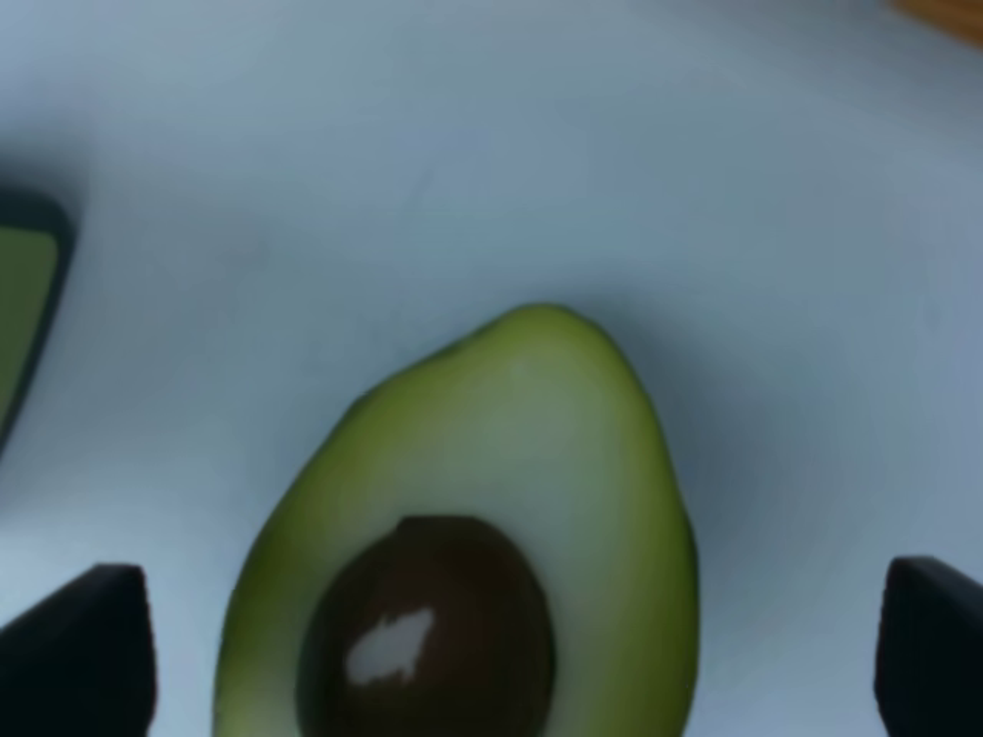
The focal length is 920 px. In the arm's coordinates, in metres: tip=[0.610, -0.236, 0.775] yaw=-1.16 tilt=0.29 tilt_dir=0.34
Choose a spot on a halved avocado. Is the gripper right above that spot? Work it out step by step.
Halved avocado: at (476, 538)
Where the gripper would land: (525, 603)
Error right in the image: about -0.007 m
Error up in the image: about 0.007 m
Image right, in the arm's axes = (cos(yaw), sin(yaw)) = (cos(-1.16), sin(-1.16)) = (0.399, -0.917)
Image up, in the arm's axes = (-sin(yaw), cos(yaw)) = (0.917, 0.399)
Move = error right * image right + error up * image up = -0.007 * (0.399, -0.917) + 0.007 * (0.917, 0.399) = (0.004, 0.009) m
Target = tip + move = (0.610, -0.236) + (0.004, 0.009) = (0.614, -0.227) m
Length of the move = sqrt(0.004^2 + 0.009^2) = 0.010 m
Lined up (within 0.02 m)? 0.010 < 0.02, so yes
